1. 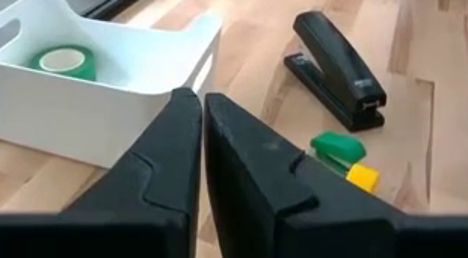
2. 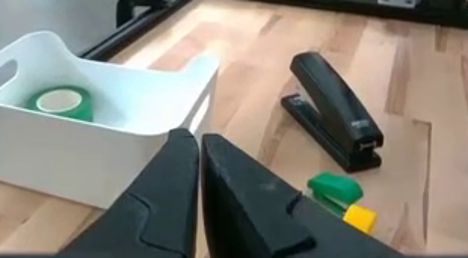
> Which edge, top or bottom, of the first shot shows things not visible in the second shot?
bottom
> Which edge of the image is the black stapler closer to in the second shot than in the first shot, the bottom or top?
bottom
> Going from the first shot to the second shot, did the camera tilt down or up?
up
